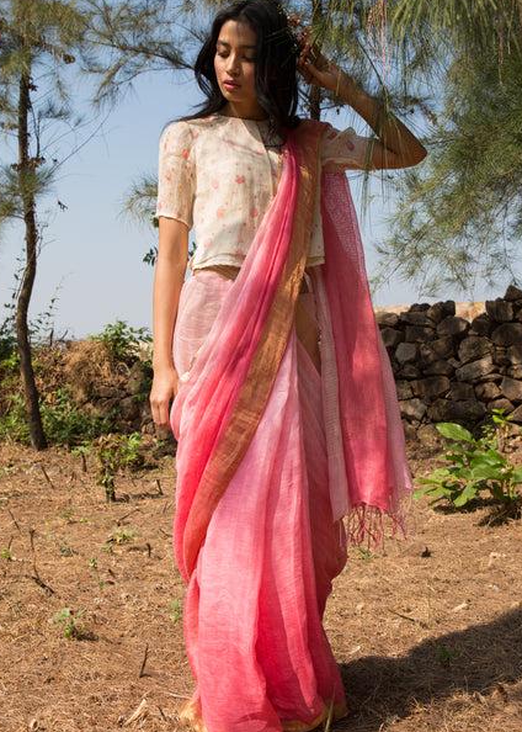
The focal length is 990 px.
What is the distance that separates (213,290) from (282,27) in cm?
63

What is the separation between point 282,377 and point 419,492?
3133 millimetres

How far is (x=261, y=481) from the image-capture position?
2.18 m

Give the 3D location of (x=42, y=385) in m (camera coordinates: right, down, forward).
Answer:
(-1.70, 0.15, 7.74)

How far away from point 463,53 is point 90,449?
4875 mm

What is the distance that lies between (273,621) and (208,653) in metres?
0.16

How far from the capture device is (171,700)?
2.61 meters

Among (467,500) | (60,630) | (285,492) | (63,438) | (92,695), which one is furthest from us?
(63,438)

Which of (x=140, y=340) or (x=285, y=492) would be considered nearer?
(x=285, y=492)

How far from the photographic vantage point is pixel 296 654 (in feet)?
7.15

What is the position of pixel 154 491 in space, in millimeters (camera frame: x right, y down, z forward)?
(-600, 704, 5597)

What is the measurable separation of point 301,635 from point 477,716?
60 cm

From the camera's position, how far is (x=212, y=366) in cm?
224

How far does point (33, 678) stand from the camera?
9.27 ft

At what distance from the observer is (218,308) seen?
2299mm

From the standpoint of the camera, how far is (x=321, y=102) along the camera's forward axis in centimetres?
615

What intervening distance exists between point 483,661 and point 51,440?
4946 millimetres

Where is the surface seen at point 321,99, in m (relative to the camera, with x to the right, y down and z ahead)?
(0.35, -1.54, 5.73)

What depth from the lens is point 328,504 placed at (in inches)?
92.2

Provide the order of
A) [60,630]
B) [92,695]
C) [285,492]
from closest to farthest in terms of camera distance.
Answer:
1. [285,492]
2. [92,695]
3. [60,630]

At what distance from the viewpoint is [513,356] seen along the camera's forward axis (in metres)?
6.48

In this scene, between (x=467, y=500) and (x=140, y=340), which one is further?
(x=140, y=340)

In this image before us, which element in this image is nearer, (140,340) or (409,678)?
(409,678)
